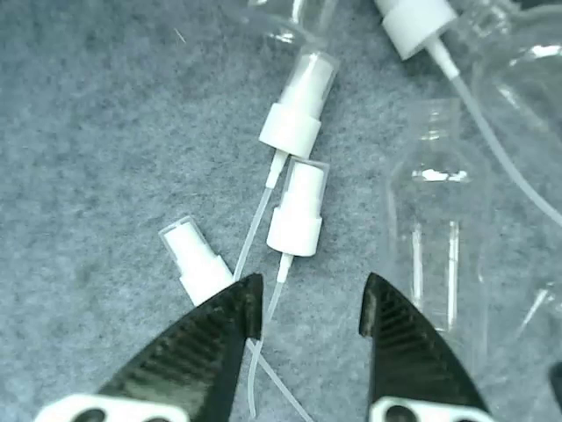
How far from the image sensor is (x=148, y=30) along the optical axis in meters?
0.178

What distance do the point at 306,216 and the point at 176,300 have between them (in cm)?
8.9

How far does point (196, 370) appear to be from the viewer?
0.086 meters

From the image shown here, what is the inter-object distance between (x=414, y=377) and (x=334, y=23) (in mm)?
140

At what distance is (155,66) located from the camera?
181mm

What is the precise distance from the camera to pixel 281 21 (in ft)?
0.554

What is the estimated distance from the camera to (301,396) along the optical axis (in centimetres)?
21.3

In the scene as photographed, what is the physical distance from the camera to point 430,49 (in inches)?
6.04

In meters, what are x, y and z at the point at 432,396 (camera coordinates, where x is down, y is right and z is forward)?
(0.037, 0.028, 0.080)

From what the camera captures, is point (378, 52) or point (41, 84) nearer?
point (378, 52)

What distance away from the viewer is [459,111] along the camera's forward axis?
0.168 meters

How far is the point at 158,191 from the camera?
7.70 inches

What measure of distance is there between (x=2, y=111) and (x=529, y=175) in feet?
0.819

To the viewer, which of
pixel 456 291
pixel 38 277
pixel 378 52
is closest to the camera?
pixel 378 52

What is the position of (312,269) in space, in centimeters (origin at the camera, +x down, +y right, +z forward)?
(2.9, 1.0, 19.5)

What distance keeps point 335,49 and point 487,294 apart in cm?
13.1

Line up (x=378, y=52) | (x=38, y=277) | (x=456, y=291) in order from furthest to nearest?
1. (x=38, y=277)
2. (x=456, y=291)
3. (x=378, y=52)

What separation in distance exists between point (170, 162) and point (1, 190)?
0.096 meters

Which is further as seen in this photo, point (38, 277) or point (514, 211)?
point (38, 277)

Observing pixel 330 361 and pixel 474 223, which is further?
pixel 330 361

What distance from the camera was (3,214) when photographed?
211 mm

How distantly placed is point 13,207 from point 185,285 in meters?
0.105

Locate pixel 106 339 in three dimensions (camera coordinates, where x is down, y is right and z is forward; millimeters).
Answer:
(71, -102, 221)
